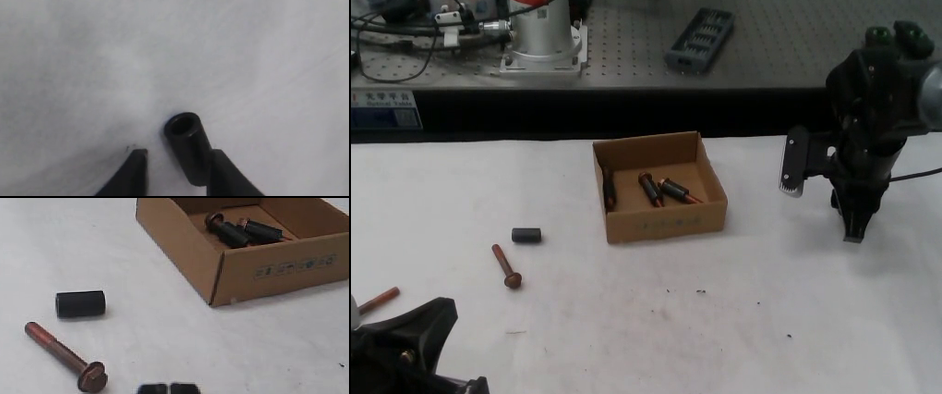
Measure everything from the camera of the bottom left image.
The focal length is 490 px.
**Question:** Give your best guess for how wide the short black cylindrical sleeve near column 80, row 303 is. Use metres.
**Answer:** Roughly 0.018 m.

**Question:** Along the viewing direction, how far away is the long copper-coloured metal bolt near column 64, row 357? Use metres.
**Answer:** 0.303 m.

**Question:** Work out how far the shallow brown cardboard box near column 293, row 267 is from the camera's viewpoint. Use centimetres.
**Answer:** Looks like 39.6 cm.

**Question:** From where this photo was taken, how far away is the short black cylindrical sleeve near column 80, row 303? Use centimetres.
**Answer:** Maybe 34.3 cm.

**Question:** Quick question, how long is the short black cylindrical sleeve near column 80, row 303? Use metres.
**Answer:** I'd say 0.034 m.

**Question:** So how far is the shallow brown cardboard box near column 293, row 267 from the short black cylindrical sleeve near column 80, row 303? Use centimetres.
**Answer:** 17.3 cm

